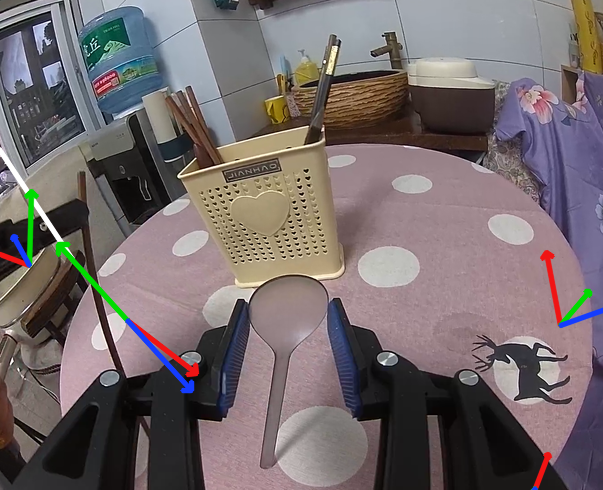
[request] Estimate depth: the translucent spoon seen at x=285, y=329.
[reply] The translucent spoon seen at x=285, y=329 is at a depth of 12.5 cm.
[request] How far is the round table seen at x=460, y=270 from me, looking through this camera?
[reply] The round table seen at x=460, y=270 lies at roughly 27.2 cm from the camera.
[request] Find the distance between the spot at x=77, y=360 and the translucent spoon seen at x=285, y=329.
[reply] Going straight from the spot at x=77, y=360 to the translucent spoon seen at x=285, y=329 covers 36.4 cm.
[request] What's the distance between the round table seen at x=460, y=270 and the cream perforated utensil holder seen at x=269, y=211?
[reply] The direct distance between the round table seen at x=460, y=270 and the cream perforated utensil holder seen at x=269, y=211 works out to 21.5 cm.
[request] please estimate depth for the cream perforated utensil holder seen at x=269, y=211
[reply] Measured from the camera, the cream perforated utensil holder seen at x=269, y=211 is 26.1 cm away.
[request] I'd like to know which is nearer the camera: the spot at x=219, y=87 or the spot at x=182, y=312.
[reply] Weighing the spot at x=219, y=87 against the spot at x=182, y=312 for camera distance, the nearer is the spot at x=182, y=312.
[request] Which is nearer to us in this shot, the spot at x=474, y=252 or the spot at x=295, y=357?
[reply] Of the spot at x=295, y=357 and the spot at x=474, y=252, the one nearer the lens is the spot at x=295, y=357.
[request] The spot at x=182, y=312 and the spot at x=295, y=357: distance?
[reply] distance from the spot at x=182, y=312 to the spot at x=295, y=357 is roughly 16.4 cm
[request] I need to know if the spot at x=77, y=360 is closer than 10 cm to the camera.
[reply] nope
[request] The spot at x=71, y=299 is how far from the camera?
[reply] The depth of the spot at x=71, y=299 is 47.4 cm.
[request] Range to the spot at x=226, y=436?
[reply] From the lens, the spot at x=226, y=436 is about 18.7 cm away.
